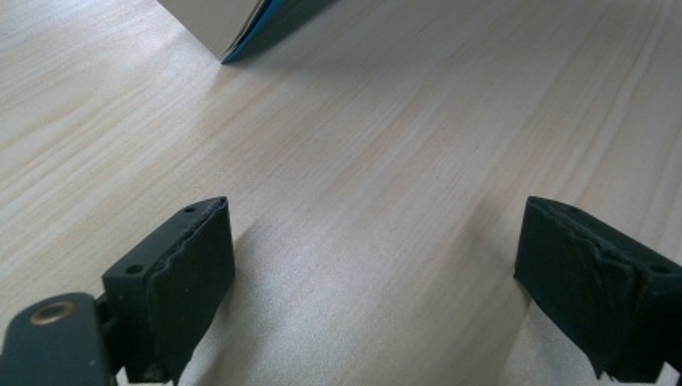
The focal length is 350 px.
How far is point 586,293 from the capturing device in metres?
0.068

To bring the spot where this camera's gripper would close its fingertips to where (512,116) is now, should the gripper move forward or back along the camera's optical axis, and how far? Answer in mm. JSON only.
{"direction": "forward", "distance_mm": 23}

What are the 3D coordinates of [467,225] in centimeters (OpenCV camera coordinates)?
(4.2, 1.1, 11.7)

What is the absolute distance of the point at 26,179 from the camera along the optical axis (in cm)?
12.9

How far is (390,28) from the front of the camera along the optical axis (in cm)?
16.3

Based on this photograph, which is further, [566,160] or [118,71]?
[118,71]

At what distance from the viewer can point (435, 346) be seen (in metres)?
0.100

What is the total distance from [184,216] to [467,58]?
0.435ft

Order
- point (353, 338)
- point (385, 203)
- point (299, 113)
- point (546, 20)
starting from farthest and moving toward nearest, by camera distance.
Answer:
point (546, 20) > point (299, 113) > point (385, 203) > point (353, 338)

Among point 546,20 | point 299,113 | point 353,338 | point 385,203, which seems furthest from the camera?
point 546,20

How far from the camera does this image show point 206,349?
3.96 inches

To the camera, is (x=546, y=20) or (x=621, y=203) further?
(x=546, y=20)

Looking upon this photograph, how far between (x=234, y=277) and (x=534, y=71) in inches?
5.77

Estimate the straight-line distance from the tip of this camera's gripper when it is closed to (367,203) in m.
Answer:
0.009

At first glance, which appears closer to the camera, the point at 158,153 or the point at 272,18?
the point at 158,153

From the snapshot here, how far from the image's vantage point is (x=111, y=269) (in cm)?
6.2

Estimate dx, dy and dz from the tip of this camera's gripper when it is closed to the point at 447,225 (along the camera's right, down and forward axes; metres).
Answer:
(0.026, 0.004, 0.004)

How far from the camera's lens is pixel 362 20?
16.7cm

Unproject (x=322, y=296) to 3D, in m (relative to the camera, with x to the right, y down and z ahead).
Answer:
(-0.006, 0.032, 0.107)

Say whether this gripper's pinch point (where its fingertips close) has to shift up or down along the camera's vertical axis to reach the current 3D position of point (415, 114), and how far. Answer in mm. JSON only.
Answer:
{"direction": "up", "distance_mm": 39}

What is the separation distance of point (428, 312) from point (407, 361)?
0.050ft

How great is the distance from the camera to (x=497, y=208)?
120 mm

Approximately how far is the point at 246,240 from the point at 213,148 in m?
0.042

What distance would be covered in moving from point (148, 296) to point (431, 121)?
114mm

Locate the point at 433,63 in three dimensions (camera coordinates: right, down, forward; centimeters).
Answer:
(4.0, -5.7, 15.2)

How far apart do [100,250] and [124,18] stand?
12.4cm

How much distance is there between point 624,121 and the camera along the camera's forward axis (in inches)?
5.33
